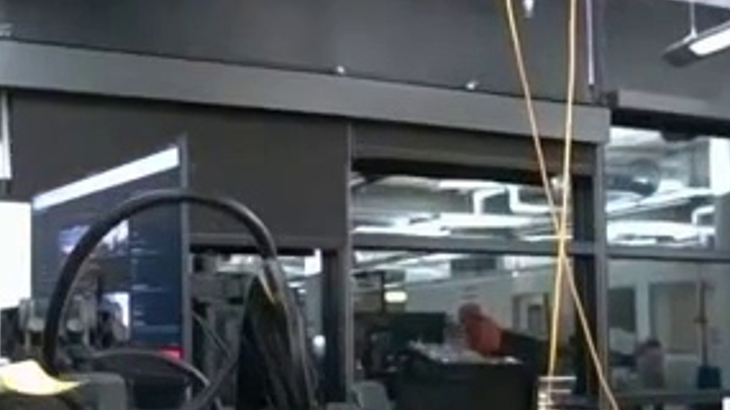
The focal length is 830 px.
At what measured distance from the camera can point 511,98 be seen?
4822 mm

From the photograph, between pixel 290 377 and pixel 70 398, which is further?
pixel 70 398

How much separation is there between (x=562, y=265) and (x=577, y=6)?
1.527 metres

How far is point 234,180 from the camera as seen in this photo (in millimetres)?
3945

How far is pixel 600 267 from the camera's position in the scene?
517.4 cm

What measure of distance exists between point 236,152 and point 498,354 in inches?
70.41

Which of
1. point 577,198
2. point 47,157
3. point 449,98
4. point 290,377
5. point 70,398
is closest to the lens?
point 290,377

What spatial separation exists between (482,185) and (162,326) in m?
3.876

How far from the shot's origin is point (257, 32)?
4.067 meters

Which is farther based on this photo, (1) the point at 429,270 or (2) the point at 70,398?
(1) the point at 429,270

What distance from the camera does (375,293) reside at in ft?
14.497

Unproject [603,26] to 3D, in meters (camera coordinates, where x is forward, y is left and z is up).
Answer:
(5.257, -1.359, 1.020)

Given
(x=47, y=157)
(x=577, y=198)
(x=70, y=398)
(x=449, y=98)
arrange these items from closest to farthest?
(x=70, y=398), (x=47, y=157), (x=449, y=98), (x=577, y=198)

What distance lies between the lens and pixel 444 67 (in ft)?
15.169

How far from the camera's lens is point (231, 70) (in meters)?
3.928

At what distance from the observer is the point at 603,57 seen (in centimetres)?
522.1

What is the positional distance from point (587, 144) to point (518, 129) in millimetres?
571

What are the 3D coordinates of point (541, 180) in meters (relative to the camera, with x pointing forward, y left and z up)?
(5.013, -0.987, 0.123)

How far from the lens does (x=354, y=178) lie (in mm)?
4510

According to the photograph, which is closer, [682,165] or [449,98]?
[449,98]

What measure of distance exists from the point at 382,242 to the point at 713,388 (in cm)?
246.4

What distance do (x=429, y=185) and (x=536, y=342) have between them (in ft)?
6.648

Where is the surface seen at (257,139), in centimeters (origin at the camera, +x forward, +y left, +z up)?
(403.1, 52.8, 31.0)
